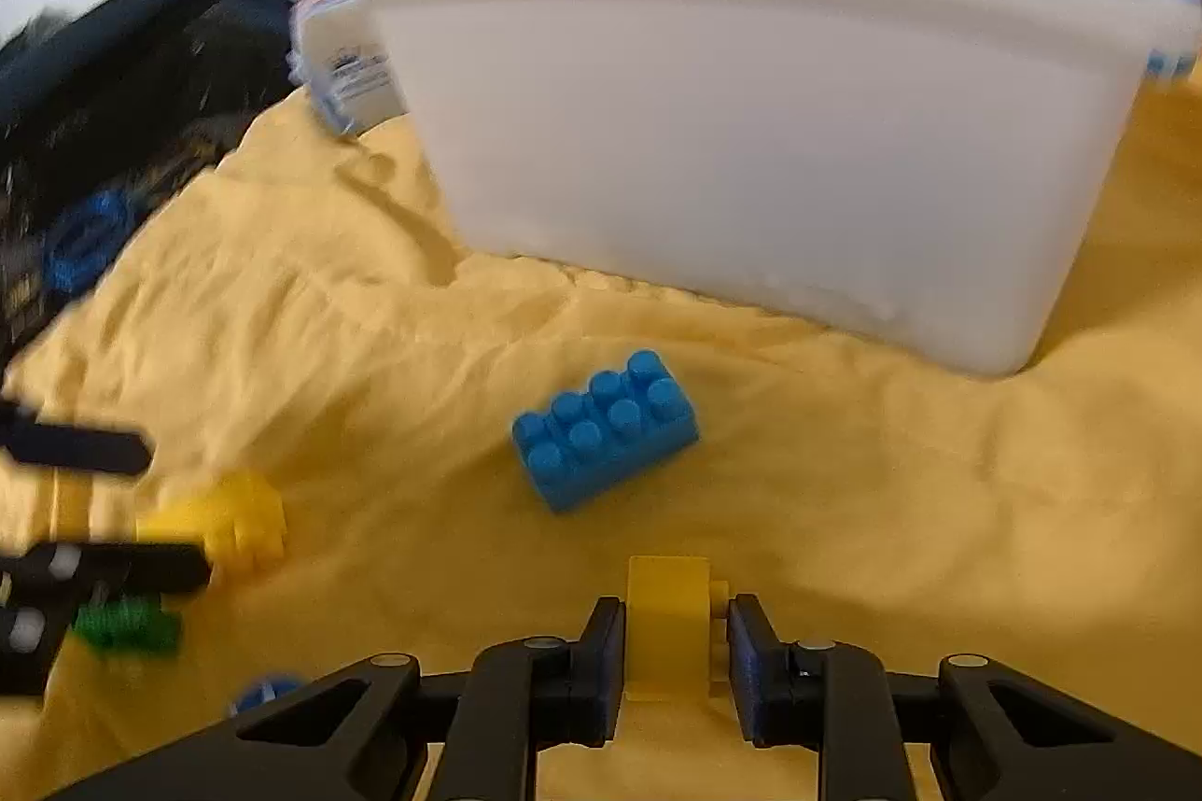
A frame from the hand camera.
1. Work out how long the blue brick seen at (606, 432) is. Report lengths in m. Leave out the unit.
0.048
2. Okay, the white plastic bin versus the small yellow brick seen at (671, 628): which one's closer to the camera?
small yellow brick
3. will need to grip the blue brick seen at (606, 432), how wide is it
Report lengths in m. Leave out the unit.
0.028
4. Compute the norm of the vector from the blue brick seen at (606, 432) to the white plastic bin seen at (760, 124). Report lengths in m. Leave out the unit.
0.096
